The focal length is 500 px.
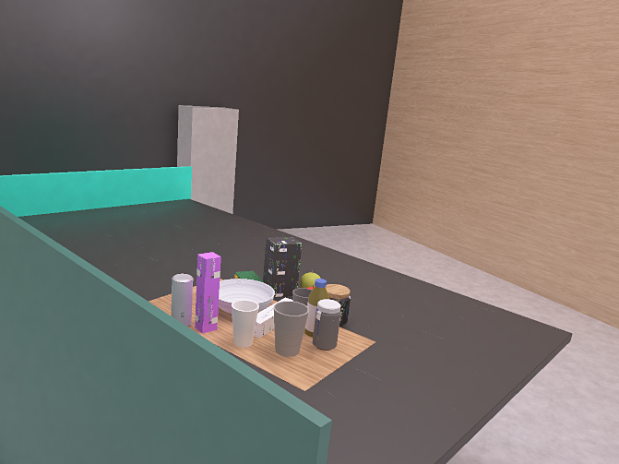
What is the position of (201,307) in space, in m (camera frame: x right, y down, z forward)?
(-0.274, 0.192, 1.242)

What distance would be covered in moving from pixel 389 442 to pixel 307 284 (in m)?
0.682

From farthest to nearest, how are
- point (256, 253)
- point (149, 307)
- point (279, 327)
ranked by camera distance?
point (256, 253) > point (279, 327) > point (149, 307)

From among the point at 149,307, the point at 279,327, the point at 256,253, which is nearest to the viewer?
the point at 149,307

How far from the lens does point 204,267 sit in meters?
1.209

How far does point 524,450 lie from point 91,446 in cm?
167.1

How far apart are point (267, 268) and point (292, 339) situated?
0.399m

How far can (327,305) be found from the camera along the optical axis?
1.221 meters

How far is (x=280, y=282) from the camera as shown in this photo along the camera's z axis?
1.521 m

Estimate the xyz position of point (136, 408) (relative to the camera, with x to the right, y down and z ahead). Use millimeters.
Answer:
(-299, 306, 844)

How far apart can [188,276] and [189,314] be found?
99 millimetres

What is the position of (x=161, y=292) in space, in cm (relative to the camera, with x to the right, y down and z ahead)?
(-44.5, 18.4, 147.3)

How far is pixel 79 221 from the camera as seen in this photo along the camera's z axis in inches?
82.44

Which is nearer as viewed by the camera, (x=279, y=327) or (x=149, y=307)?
(x=149, y=307)

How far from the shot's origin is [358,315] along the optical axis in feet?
4.818

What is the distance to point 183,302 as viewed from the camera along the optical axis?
1.247 m

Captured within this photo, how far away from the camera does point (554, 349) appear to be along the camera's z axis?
4.555 ft

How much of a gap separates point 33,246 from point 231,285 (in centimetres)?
56.2

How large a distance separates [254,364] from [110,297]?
40.8 cm

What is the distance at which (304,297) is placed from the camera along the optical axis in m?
1.329

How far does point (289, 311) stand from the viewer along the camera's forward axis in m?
1.232
